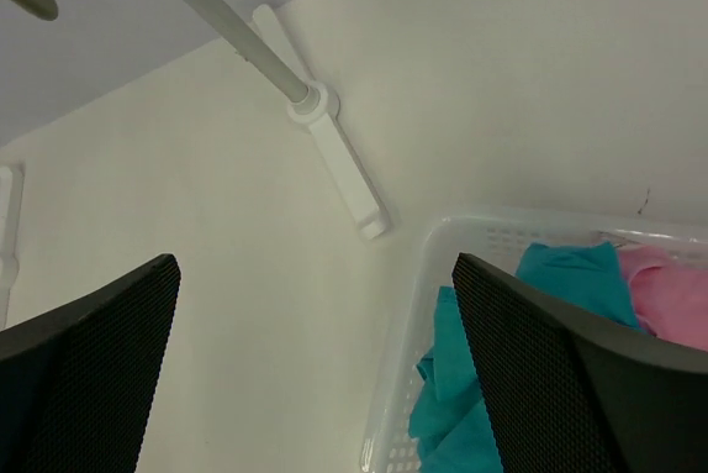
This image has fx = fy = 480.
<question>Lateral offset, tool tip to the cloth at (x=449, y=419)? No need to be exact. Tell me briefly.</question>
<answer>About 9cm right, I think.</answer>
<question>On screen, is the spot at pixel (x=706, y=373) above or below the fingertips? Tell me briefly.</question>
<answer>The spot at pixel (x=706, y=373) appears below the fingertips in the photo.</answer>
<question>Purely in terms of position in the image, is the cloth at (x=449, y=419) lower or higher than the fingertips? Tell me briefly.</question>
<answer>The cloth at (x=449, y=419) is lower in the image.</answer>
